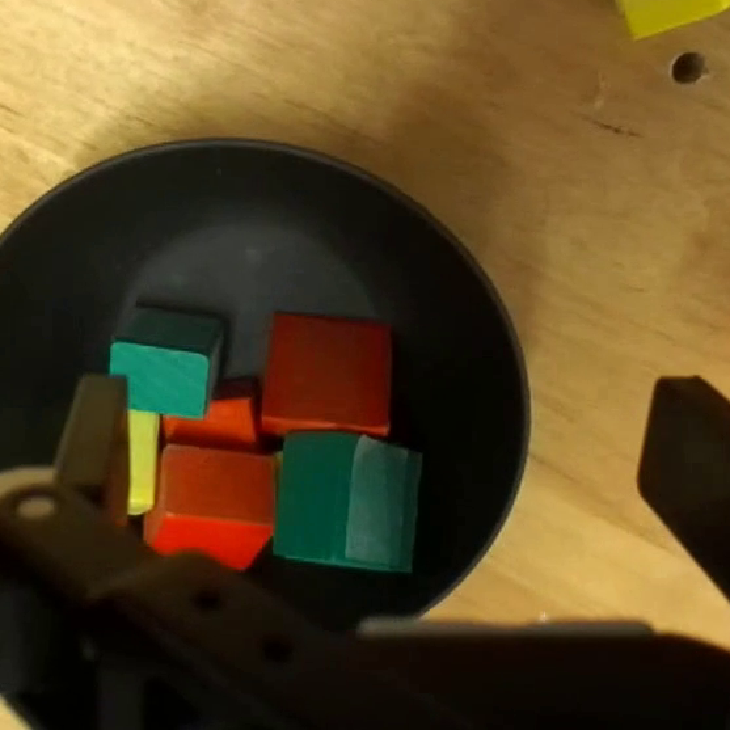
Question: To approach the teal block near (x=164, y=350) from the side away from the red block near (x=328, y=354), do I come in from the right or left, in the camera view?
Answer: left

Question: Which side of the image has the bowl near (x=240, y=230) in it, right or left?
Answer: left

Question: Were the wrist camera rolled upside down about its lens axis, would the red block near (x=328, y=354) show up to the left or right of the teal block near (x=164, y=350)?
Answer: left

